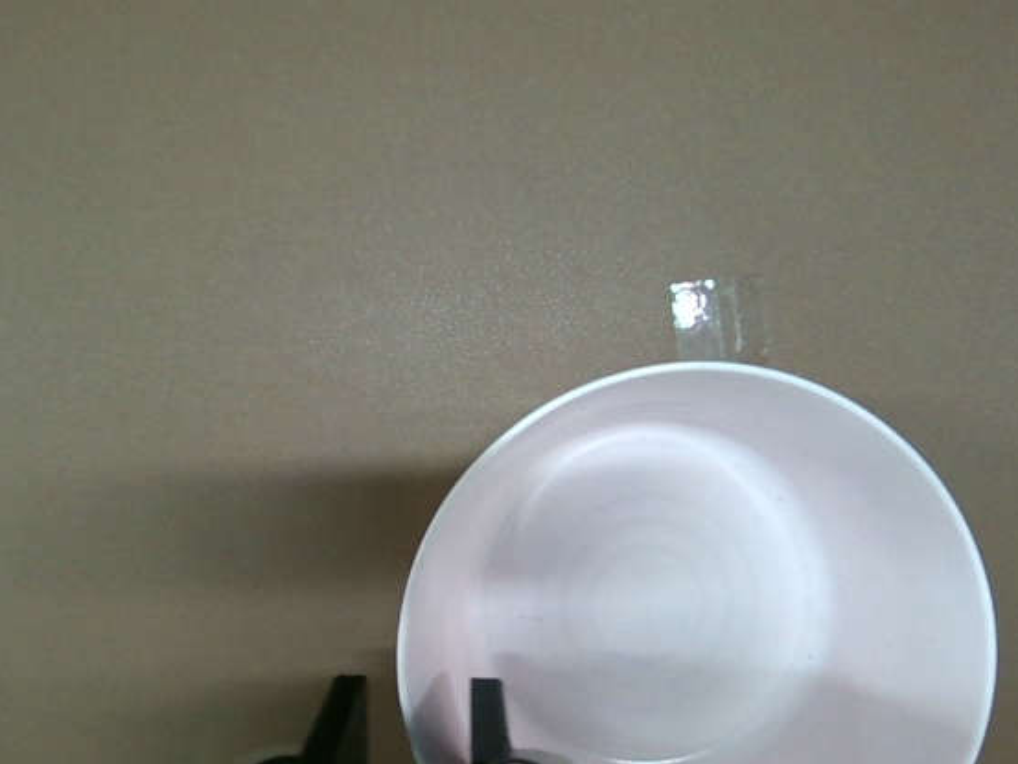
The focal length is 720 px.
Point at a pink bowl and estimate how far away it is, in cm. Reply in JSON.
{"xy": [694, 591], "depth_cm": 18.3}
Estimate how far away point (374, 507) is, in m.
0.186
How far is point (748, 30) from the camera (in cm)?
17.5
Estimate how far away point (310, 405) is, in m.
0.185
